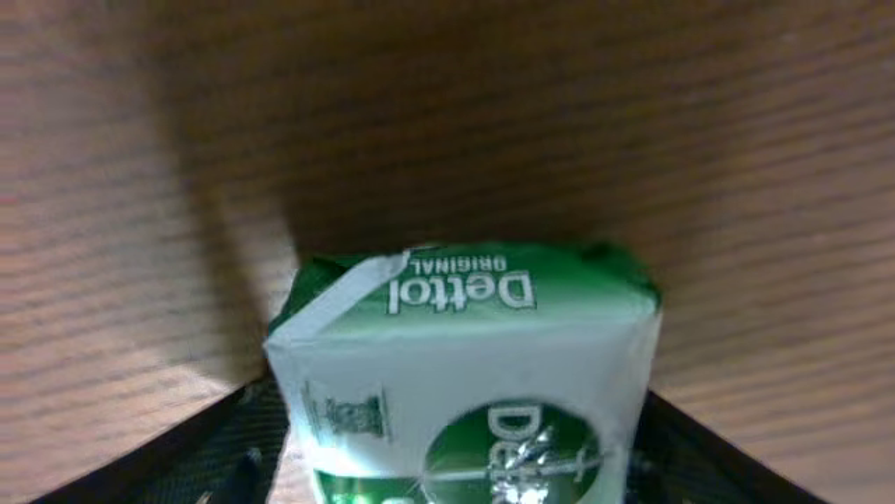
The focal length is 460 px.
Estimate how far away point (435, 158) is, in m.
0.07
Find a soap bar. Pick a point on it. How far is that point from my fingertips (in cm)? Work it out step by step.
Where the fingertips would meet: at (442, 417), depth ≈ 9.5 cm
Soap bar: at (462, 352), depth ≈ 6.3 cm
Forward = object depth − fingertip depth = 6.3 − 9.5 = -3.2 cm
Right of the fingertips ≈ 0.3 cm
Down from the fingertips ≈ -2.1 cm
Straight-line distance = √(forward² + right² + down²) = √((-3.2)² + 0.3² + (-2.1)²) = 3.8 cm
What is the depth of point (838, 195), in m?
0.08
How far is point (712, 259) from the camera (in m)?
0.09
